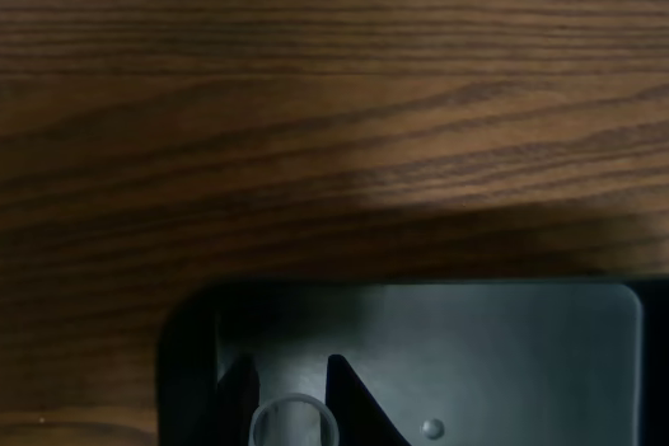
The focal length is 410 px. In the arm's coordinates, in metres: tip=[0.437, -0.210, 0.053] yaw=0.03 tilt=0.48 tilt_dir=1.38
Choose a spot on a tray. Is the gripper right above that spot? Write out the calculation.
Tray: pixel (187, 366)
Where the gripper would land: (283, 323)
Offset right in the picture: about -0.036 m
Offset up in the picture: about -0.017 m
Picture right, in the arm's axes = (cos(yaw), sin(yaw)) = (cos(0.03), sin(0.03)) = (1.000, 0.030)
Picture up, in the arm's axes = (-sin(yaw), cos(yaw)) = (-0.030, 1.000)
Move = offset right * picture right + offset up * picture up = -0.036 * (1.000, 0.030) + (-0.017) * (-0.030, 1.000) = (-0.035, -0.018) m
New position = tip + move = (0.437, -0.210) + (-0.035, -0.018) = (0.402, -0.228) m
Length of the move = sqrt((-0.035)^2 + (-0.018)^2) = 0.039 m
Lined up (within 0.02 m)? 0.039 >= 0.02, so no
